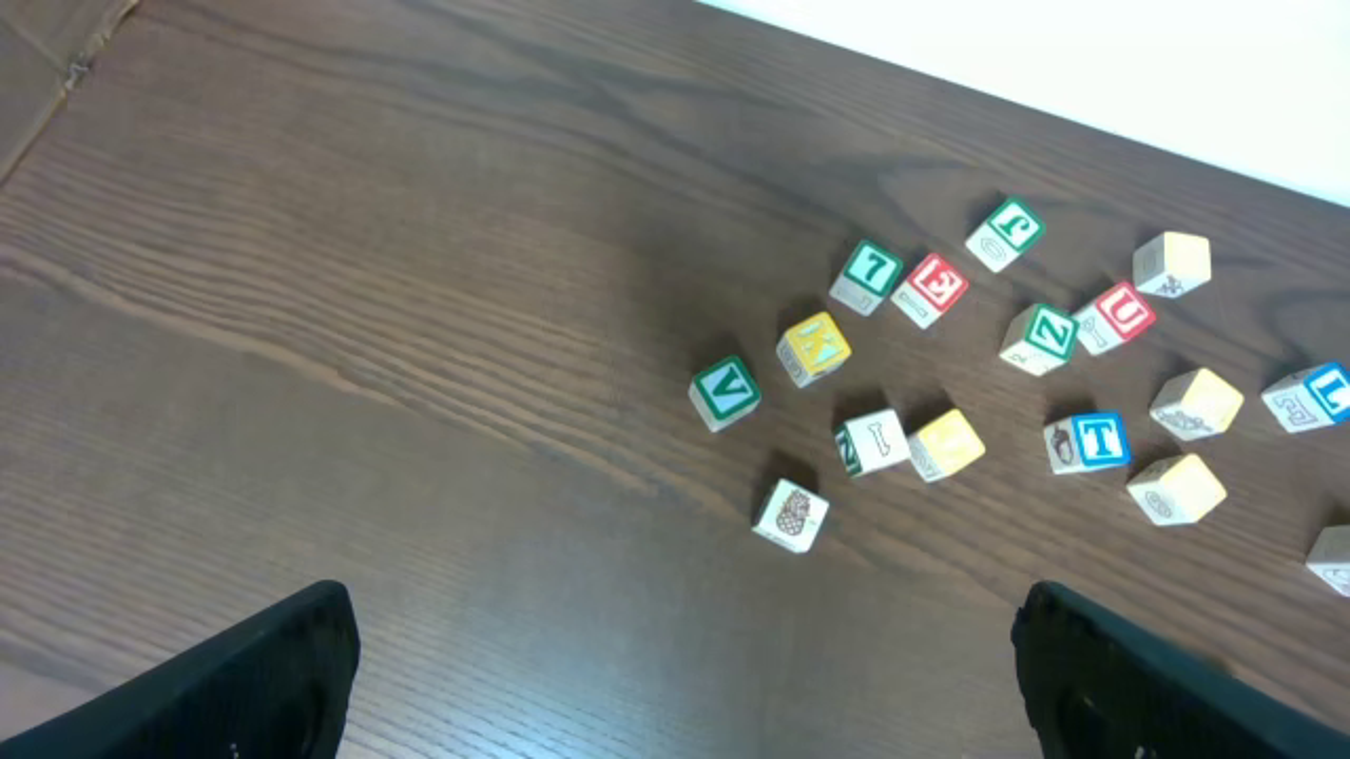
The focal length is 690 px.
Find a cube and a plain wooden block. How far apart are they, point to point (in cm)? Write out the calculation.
Cube: pixel (1178, 492), depth: about 39.0 cm
Plain wooden block: pixel (794, 509), depth: about 37.3 cm
Difference in the image plane: about 22.4 cm
Depth difference = 39.0 - 37.3 = 1.7 cm
Straight-line distance = sqrt(difference in the image plane^2 + depth difference^2) = sqrt(22.4^2 + 1.7^2) = 22.5 cm
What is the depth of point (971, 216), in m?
0.47
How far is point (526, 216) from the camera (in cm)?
44.5
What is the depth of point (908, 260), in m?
0.45
